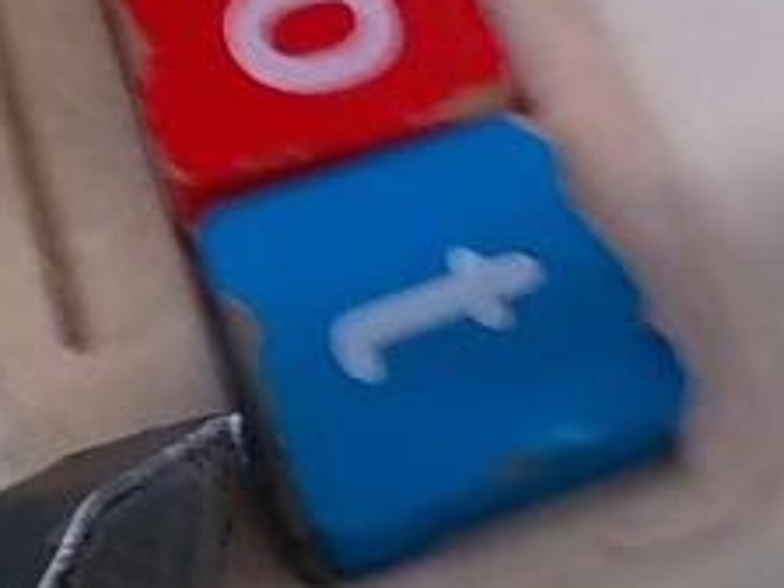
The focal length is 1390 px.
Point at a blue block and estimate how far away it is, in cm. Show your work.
Position in the image: (460, 362)
Endpoints: (263, 401), (618, 260)
Size in the image = sqrt((618 - 263)^2 + (401 - 260)^2) = 382 px
True size: about 3.0 cm
Depth = focal length * true size / size in the image = 1390 * 3.0 / 382 = 10.9 cm
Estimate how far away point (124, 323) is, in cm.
11.4
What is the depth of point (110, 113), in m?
0.123
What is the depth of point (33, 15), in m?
0.127
